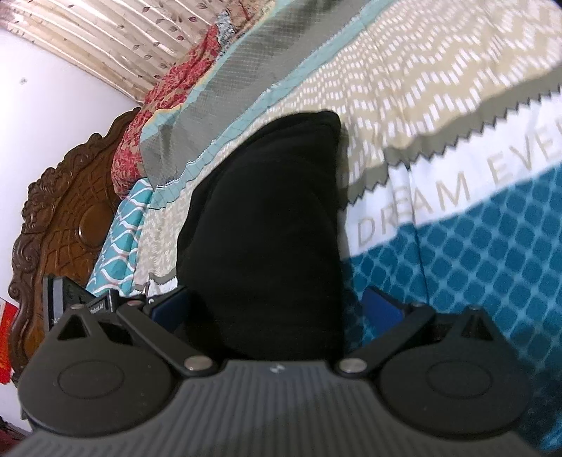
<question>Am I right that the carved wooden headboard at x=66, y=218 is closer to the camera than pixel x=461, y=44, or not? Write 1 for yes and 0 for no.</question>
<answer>0</answer>
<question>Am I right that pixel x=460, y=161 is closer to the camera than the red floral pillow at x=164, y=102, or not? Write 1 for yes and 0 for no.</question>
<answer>1</answer>
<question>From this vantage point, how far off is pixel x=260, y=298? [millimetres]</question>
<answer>123 millimetres.</answer>
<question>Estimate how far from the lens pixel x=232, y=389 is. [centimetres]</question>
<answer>4.8 centimetres.</answer>
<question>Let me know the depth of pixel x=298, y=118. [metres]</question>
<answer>0.210 metres.</answer>
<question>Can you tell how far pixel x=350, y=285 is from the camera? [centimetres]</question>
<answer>13.8 centimetres.</answer>
